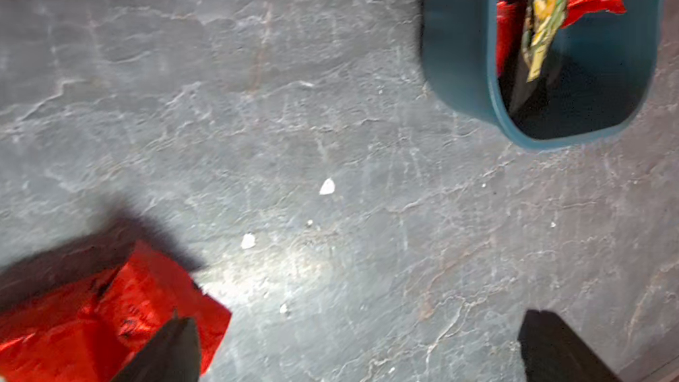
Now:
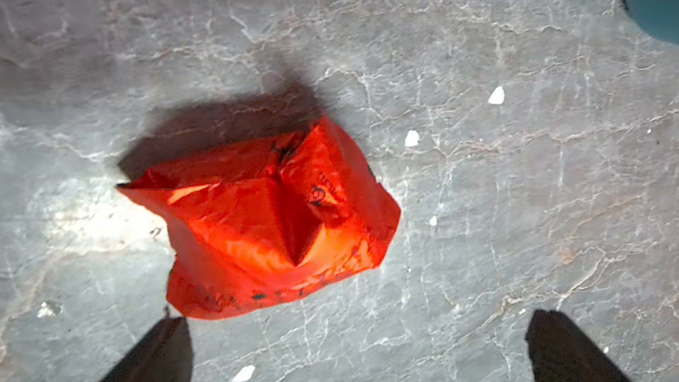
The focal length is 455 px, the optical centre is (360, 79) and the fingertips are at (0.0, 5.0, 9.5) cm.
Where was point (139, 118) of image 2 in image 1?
out of view
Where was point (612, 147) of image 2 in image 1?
[451, 206]
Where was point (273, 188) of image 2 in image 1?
[88, 327]
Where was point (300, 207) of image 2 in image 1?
[112, 340]
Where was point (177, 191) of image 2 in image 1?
out of view
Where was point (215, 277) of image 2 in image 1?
out of view
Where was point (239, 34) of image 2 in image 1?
[57, 188]
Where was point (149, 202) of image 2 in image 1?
out of view
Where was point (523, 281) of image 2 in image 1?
[387, 342]
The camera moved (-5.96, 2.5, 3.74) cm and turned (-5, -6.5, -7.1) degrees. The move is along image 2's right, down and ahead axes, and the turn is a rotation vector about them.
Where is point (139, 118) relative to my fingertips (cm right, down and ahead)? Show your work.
In image 1: out of view, so can't triangulate
Depth by eye ≈ 15.0 cm
Right of the camera = (x - centre x) * depth / focal length = (139 - 360) * 15.0 / 455 = -7.3 cm
Down from the camera = (y - centre y) * depth / focal length = (118 - 79) * 15.0 / 455 = 1.3 cm
Offset = (right, down, depth) - fingertips = (-7.3, 1.3, 15.0) - (0.0, 5.0, 9.5) = (-7.3, -3.7, 5.5) cm
Between the fingers? no
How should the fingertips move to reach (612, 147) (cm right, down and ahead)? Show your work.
In image 1: (451, 206)
Lens distortion: small
Without the rotation = (451, 206) rotated by (5, 6.5, 7.1) degrees = (489, 180)
Disparity in x = 489 - 612 = -123 px
Pixels from centre = 489 - 360 = 129 px
Depth = (focal length * move right - pixels from centre * move ahead) / disparity = (455 * (-5.96) - 129 * 3.74) / (-123) = (-2711.8 - 482.46) / (-123) = -3194.26 / (-123) = 26.0 cm
Right of the camera ≈ 14.5 cm
Down from the camera ≈ 3.6 cm
Offset = (right, down, depth) - fingertips = (14.5, 3.6, 26.0) - (0.0, 5.0, 9.5) = (14.5, -1.4, 16.5) cm
Between the fingers? no
